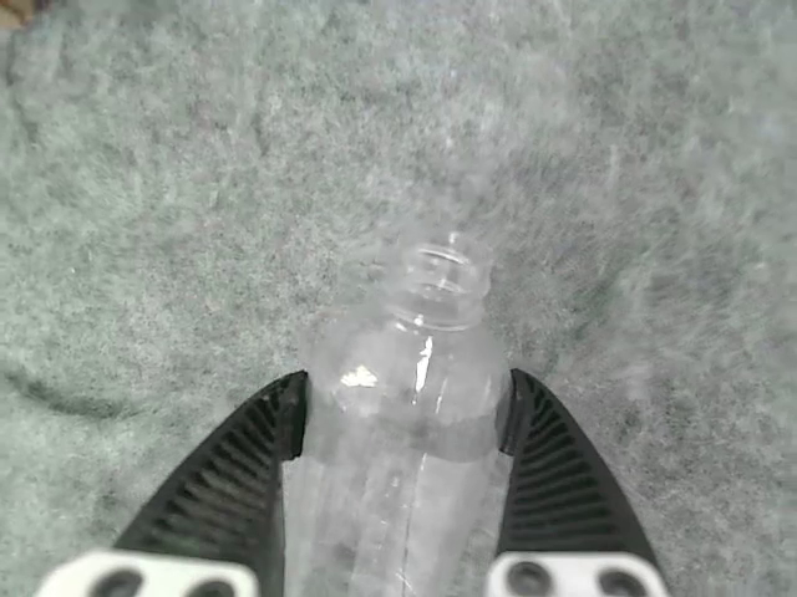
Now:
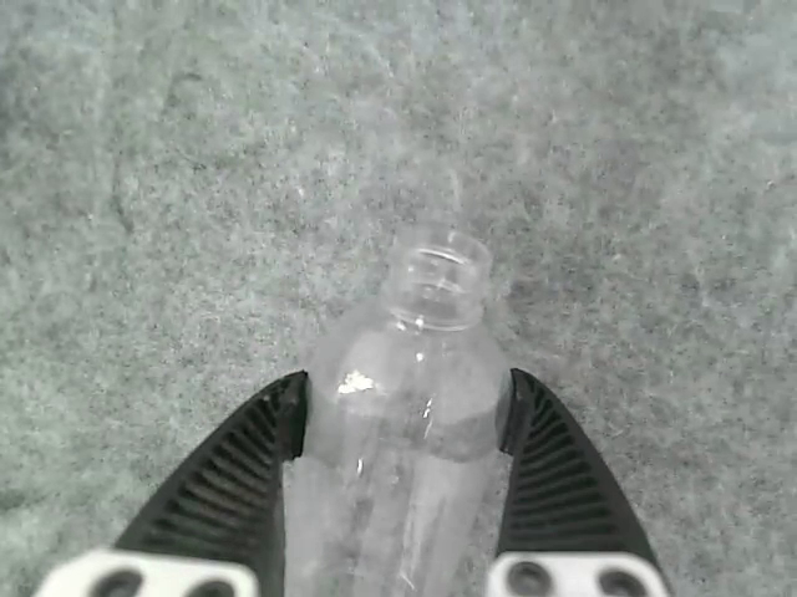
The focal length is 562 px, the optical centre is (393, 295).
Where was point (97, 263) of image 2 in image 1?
[226, 180]
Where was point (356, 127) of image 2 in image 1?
[520, 82]
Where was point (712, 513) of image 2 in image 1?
[792, 533]
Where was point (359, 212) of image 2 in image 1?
[505, 173]
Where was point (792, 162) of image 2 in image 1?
out of view
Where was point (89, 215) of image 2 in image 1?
[224, 129]
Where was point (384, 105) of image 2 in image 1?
[554, 62]
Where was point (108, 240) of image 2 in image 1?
[241, 159]
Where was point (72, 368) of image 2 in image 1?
[184, 285]
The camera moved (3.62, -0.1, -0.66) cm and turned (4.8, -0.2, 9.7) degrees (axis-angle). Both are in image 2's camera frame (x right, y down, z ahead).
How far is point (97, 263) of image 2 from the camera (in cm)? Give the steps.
Same point in image 1: (226, 180)
Lens distortion: small
Without the rotation = (226, 180) rotated by (-4.8, 0.2, -9.7) degrees = (217, 257)
Disparity in x = 217 - 97 = 120 px
Pixels from centre = 217 - 393 = -176 px
Depth = (focal length · move right - pixels from centre · move ahead) / disparity = (562 · 3.62 - (-176) · (-0.66)) / 120 = (2034.44 - 116.16) / 120 = 1918.28 / 120 = 16.0 cm
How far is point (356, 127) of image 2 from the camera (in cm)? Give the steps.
Same point in image 1: (520, 82)
Lens distortion: small
Without the rotation = (520, 82) rotated by (-4.8, 0.2, -9.7) degrees = (486, 116)
Disparity in x = 486 - 356 = 130 px
Pixels from centre = 486 - 393 = 93 px
Depth = (focal length · move right - pixels from centre · move ahead) / disparity = (562 · 3.62 - 93 · (-0.66)) / 130 = (2034.44 - (-61.38)) / 130 = 2095.82 / 130 = 16.1 cm
